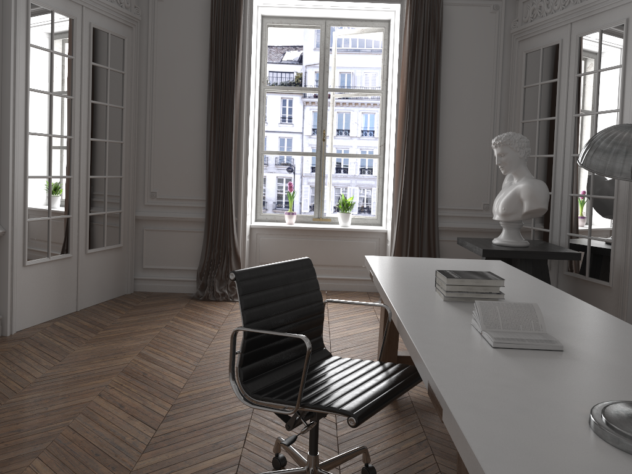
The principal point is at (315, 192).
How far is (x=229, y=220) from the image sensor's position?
17.9 feet

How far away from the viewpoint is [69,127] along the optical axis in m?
4.57

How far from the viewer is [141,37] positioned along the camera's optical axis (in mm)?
5508

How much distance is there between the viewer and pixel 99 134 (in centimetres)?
494

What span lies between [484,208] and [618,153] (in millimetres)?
4381

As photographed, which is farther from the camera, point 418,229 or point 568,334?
point 418,229

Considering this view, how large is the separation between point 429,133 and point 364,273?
5.48 ft

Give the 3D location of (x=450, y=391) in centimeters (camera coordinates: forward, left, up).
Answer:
(139, -34, -51)

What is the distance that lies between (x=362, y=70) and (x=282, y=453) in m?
7.32

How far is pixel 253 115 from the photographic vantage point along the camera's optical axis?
588 centimetres

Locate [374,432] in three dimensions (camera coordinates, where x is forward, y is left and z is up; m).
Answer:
(2.73, -0.29, -1.20)

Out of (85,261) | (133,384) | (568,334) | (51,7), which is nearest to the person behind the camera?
(568,334)

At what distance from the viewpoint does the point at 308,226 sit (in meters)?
5.88

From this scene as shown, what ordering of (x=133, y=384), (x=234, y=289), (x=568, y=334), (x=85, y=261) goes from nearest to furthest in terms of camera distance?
(x=568, y=334) < (x=133, y=384) < (x=85, y=261) < (x=234, y=289)

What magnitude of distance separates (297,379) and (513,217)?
9.22 ft

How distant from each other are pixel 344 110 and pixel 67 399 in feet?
22.3

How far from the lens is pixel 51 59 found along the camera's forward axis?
4.34m

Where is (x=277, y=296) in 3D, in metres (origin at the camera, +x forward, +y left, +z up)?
(2.12, 0.15, -0.40)

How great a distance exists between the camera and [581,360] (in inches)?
65.5

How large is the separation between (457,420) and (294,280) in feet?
3.58

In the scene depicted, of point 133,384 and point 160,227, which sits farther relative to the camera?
point 160,227

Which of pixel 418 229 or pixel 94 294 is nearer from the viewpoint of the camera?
pixel 94 294

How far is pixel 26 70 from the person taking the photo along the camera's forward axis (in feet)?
13.5
